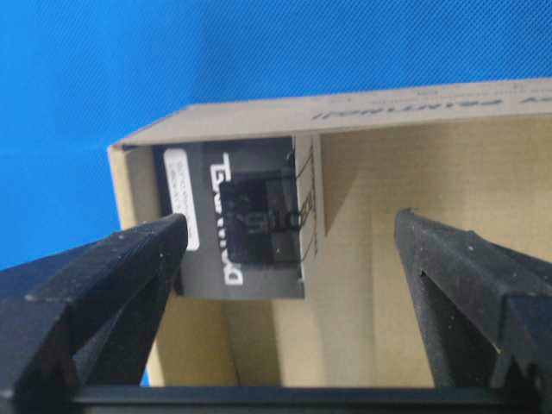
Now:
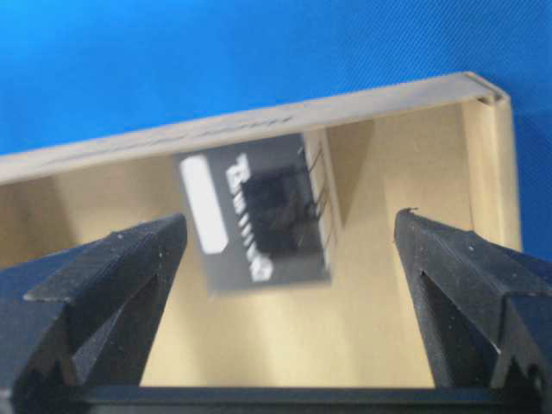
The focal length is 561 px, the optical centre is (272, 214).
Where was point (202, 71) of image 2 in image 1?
[462, 26]
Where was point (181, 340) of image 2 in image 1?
[345, 340]
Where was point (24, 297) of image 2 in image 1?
on the gripper
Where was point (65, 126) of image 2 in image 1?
[264, 79]
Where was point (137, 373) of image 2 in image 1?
on the gripper
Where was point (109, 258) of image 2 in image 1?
on the gripper
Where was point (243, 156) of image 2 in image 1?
moved
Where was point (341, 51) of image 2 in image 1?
out of view
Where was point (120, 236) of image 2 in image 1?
on the gripper
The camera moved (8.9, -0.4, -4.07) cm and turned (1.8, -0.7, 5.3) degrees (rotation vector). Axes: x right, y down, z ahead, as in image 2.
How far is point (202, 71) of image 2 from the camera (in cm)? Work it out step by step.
Match in image 1: (462, 26)
Lens distortion: small
Without the rotation = (462, 26) rotated by (-1.8, 0.7, -5.3) degrees = (450, 28)
Shift in x = 450 − 202 = 248 px
Pixels from centre = 450 − 272 = 178 px
Depth = (focal length × move right − pixels from centre × move ahead) ÷ shift = (561 × 8.9 − 178 × (-4.07)) ÷ 248 = (4992.9 − (-724.46)) ÷ 248 = 5717.36 ÷ 248 = 23.1 cm
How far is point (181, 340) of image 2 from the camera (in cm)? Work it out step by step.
Match in image 1: (345, 340)
Lens distortion: small
Without the rotation = (345, 340) rotated by (-1.8, 0.7, -5.3) degrees = (365, 351)
Shift in x = 365 − 181 = 184 px
Pixels from centre = 365 − 272 = 93 px
Depth = (focal length × move right − pixels from centre × move ahead) ÷ shift = (561 × 8.9 − 93 × (-4.07)) ÷ 184 = (4992.9 − (-378.51)) ÷ 184 = 5371.41 ÷ 184 = 29.2 cm
